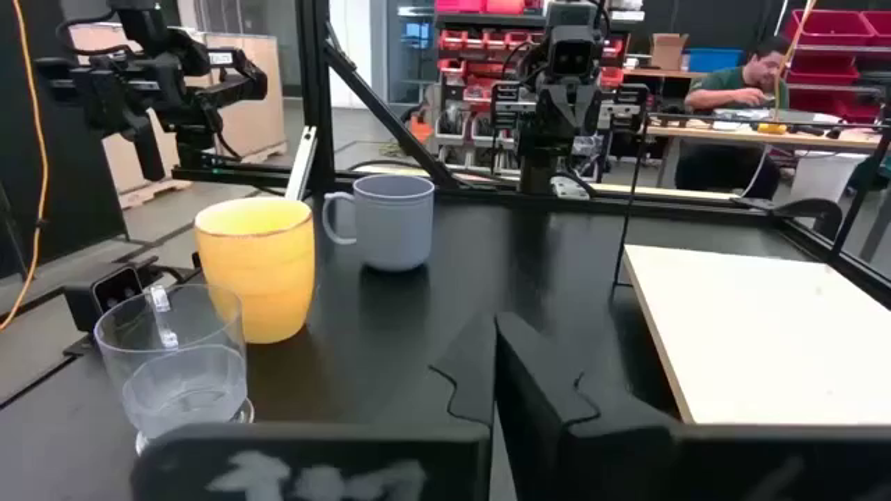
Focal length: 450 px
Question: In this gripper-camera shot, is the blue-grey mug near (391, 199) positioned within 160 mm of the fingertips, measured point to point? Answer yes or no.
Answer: no

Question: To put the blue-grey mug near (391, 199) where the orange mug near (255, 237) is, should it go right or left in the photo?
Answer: left

